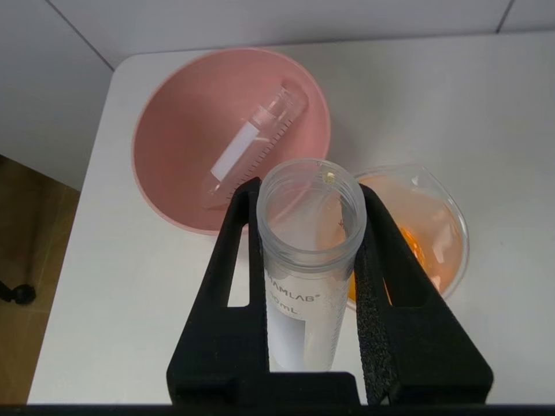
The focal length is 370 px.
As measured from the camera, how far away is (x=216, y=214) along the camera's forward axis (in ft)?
1.017

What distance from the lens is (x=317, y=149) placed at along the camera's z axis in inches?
10.68

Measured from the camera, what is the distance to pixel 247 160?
0.977ft

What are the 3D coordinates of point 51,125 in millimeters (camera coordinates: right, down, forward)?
(-364, -132, 589)

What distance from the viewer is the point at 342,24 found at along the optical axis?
1.121 ft

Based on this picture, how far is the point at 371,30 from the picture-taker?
1.138ft

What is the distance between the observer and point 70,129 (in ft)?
1.969

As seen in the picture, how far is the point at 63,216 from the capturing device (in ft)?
4.401

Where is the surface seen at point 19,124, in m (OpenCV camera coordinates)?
(-0.416, -0.135, 0.590)

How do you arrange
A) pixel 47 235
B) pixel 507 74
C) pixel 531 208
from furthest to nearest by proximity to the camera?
pixel 47 235
pixel 507 74
pixel 531 208

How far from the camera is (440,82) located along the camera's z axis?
0.331m

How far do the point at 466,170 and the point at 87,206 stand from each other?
1.155 feet

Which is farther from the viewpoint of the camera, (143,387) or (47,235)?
(47,235)

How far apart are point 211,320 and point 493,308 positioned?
0.872 feet

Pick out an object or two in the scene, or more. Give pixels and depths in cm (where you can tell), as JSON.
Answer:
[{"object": "bowl", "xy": [177, 133], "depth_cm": 31.5}, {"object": "tube", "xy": [305, 289], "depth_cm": 11.2}, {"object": "beaker", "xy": [426, 231]}]

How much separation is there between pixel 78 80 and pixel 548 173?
0.506 metres

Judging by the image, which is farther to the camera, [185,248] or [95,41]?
[95,41]

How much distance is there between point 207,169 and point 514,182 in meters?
0.252
